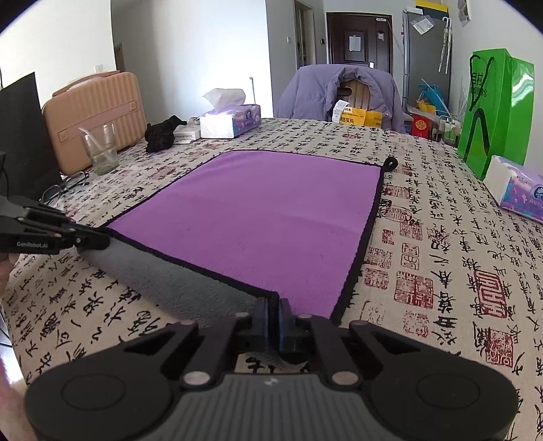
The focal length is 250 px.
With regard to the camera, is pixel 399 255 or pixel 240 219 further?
pixel 240 219

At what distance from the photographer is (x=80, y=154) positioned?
49.4 centimetres

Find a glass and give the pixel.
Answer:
[100, 149]

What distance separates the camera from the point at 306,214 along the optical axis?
0.27 meters

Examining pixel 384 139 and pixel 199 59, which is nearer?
pixel 384 139

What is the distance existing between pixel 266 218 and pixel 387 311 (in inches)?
6.06

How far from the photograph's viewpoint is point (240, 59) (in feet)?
7.87

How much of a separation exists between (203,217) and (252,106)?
44.1cm

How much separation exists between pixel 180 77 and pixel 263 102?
1.40 m

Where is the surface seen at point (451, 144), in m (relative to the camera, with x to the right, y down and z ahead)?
(1.347, -0.753, 1.443)

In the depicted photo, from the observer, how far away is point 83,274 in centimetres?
21.7

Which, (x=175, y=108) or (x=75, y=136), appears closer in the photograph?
(x=75, y=136)

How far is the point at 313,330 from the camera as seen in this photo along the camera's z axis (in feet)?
0.28

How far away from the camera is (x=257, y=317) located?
4.03 inches

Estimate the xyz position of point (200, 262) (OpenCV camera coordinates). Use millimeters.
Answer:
(-65, 16, 220)

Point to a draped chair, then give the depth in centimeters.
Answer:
(343, 95), 92.6 centimeters

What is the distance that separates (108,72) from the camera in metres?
0.48

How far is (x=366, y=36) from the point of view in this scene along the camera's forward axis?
312.2 centimetres

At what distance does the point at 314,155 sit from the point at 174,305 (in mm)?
338
